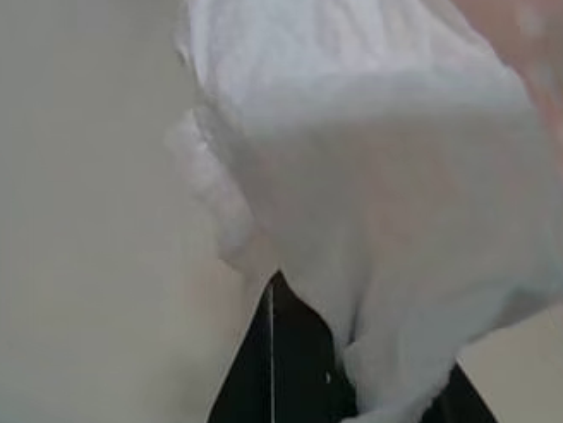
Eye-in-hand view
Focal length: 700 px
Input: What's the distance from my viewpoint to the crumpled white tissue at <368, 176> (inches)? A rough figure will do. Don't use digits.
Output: three inches
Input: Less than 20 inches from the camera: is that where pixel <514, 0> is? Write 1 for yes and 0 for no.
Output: 1
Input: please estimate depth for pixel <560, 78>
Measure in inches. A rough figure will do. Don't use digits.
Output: nine inches
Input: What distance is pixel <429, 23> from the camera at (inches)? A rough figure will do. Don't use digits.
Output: three inches
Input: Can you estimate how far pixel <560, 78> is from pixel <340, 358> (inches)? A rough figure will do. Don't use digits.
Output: eight inches
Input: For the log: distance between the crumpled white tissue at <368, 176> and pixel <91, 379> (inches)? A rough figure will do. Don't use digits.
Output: ten inches
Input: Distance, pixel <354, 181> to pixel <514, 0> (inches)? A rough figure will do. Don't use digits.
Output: seven inches
